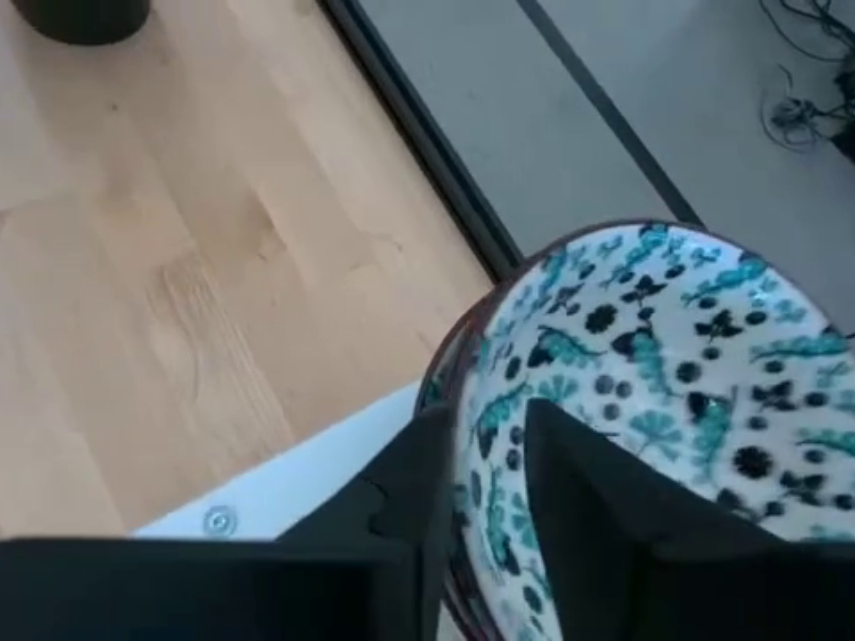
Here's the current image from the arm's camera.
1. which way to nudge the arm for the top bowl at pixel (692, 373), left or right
Right.
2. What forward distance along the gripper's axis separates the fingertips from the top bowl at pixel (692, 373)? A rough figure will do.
2 inches.
